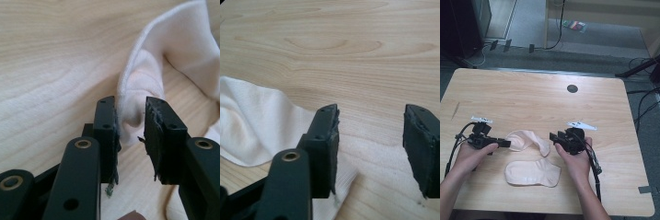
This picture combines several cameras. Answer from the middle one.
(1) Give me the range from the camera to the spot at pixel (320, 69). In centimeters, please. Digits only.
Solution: 22.0
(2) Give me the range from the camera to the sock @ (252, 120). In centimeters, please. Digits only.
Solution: 18.3
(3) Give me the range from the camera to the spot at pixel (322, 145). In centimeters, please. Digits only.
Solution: 7.3
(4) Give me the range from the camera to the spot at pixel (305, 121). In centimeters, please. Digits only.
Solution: 17.7
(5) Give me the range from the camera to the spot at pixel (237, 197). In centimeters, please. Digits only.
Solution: 6.6
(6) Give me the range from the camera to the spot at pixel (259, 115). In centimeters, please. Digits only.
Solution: 17.7
